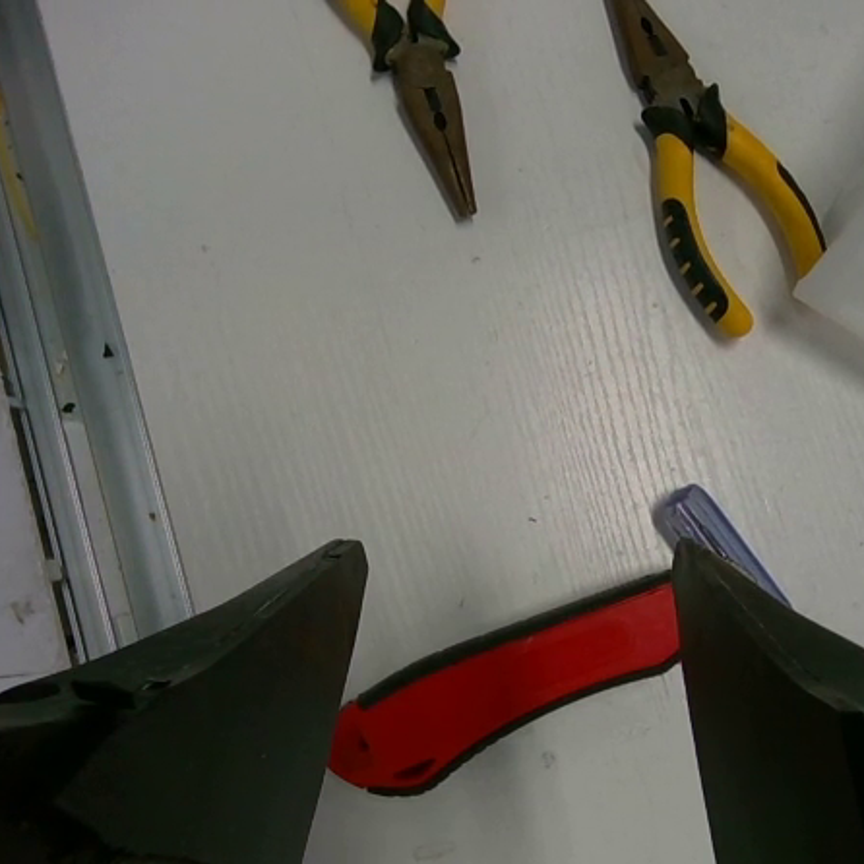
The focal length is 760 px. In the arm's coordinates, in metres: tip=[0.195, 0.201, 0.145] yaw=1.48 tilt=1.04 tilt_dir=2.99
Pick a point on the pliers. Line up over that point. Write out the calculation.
Pliers: pixel (684, 117)
Going straight down, the gripper lands at: (493, 572)
Gap right in the image ≈ 0.070 m
Gap up in the image ≈ 0.177 m
Image right, in the arm's axes = (cos(yaw), sin(yaw)) = (cos(1.48), sin(1.48)) = (0.091, 0.996)
Image up, in the arm's axes = (-sin(yaw), cos(yaw)) = (-0.996, 0.091)
Move = gap right × image right + gap up × image up = 0.070 × (0.091, 0.996) + 0.177 × (-0.996, 0.091) = (-0.170, 0.086) m
Target = tip + move = (0.195, 0.201) + (-0.170, 0.086) = (0.025, 0.287) m
Length of the move = √((-0.170)² + 0.086²) = 0.191 m
Lined up to begin with (within 0.02 m)? 0.191 ≥ 0.02, so no
